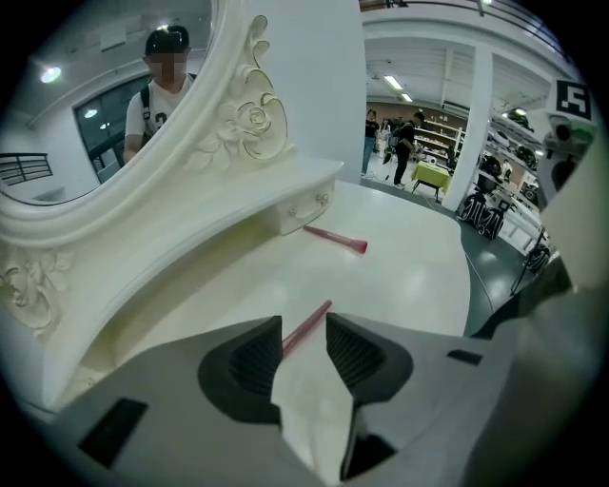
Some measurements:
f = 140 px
Prompt: Of the two, the surface at <207, 257> and the surface at <210, 154>, which is closest to the camera?
Response: The surface at <210, 154>.

Prompt: Of the two, the surface at <385, 209> and the surface at <341, 144>, which is closest to the camera?
Response: The surface at <385, 209>.

Prompt: Of the two, the surface at <343, 227> and the surface at <308, 148>, which is closest to the camera?
Response: The surface at <343, 227>.

Prompt: How far apart are the surface at <308, 294> and the surface at <308, 148> in real space, point to point? Roughly is fine.
Response: 39 centimetres.

Prompt: What distance separates the surface at <343, 227> from the surface at <385, 209>? Roughly is fine.
Response: 13 centimetres.

